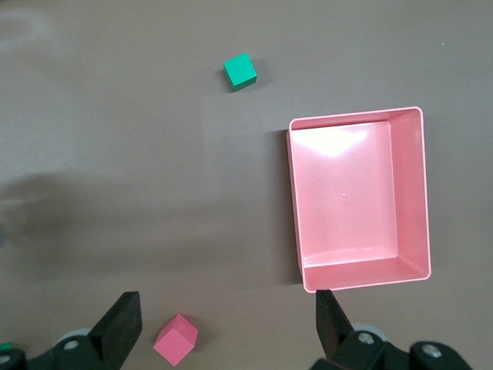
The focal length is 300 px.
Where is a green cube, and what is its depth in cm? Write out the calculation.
Location: (240, 71)
Edges: (234, 57), (246, 86)
Size in the image = sqrt((246 - 234)**2 + (86 - 57)**2) = 31 px
Physical size ~ 5.8 cm
Depth = focal length * physical size / size in the image = 300 * 5.8 / 31 = 56.1 cm
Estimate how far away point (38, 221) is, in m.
0.632
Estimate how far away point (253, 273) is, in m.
0.655
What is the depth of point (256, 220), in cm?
64.4
